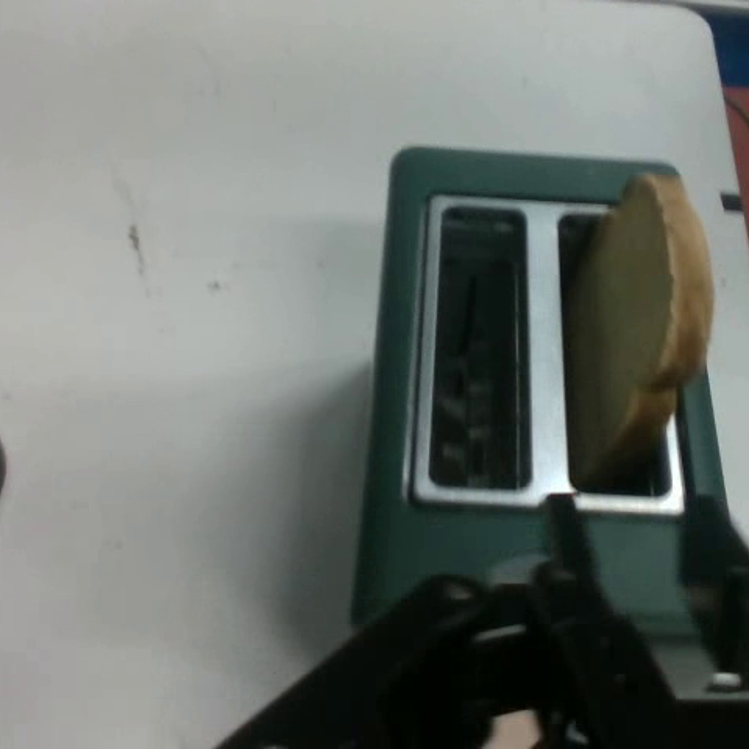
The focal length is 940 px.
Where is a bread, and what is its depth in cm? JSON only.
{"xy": [642, 330], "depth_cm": 32.5}
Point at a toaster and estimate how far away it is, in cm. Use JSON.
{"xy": [386, 389], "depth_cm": 33.5}
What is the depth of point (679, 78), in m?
0.691
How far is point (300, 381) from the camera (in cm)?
51.8
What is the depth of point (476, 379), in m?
0.437
